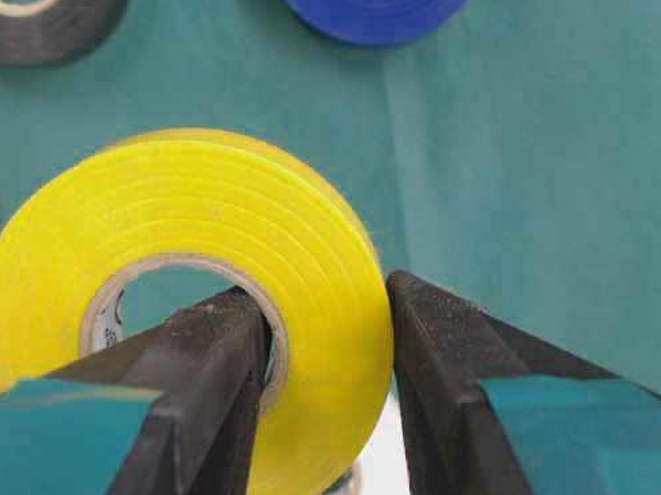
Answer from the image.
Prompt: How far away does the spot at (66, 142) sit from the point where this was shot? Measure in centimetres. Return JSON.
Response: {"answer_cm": 30.0}

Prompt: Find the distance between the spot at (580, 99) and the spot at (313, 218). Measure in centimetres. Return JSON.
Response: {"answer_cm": 20.3}

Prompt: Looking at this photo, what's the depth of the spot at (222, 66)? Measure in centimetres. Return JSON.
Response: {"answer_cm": 29.7}

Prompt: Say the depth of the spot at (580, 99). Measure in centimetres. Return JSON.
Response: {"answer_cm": 29.7}

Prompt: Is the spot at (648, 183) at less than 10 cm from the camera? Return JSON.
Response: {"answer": false}

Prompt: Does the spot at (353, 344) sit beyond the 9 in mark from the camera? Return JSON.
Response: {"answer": false}

